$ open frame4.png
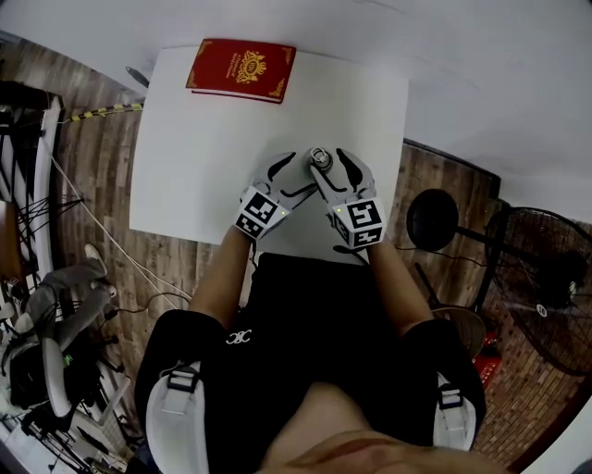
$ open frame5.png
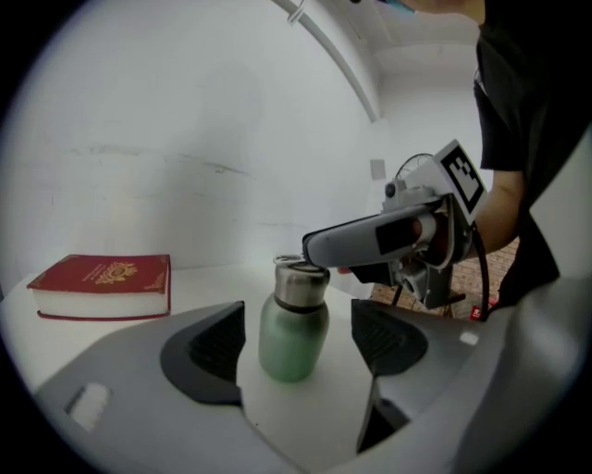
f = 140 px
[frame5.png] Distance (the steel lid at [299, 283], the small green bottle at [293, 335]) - 1.9 in
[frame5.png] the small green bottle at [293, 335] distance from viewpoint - 4.1 in
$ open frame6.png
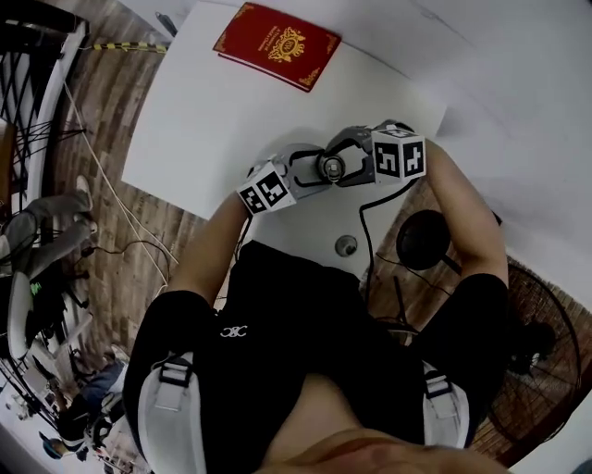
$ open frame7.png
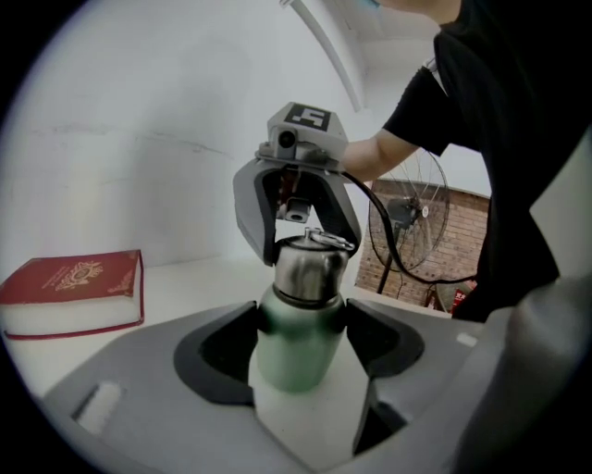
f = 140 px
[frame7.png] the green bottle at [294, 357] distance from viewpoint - 3.5 in
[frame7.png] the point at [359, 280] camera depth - 57.2 in
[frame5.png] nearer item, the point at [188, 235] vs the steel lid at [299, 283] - the steel lid at [299, 283]
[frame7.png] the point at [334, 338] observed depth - 3.7 in
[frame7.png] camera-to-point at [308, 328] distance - 3.4 in
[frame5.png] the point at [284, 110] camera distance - 16.8 in
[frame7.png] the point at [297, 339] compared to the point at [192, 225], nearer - the point at [297, 339]
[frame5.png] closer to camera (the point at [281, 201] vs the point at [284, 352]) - the point at [284, 352]
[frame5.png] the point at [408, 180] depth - 4.8 in
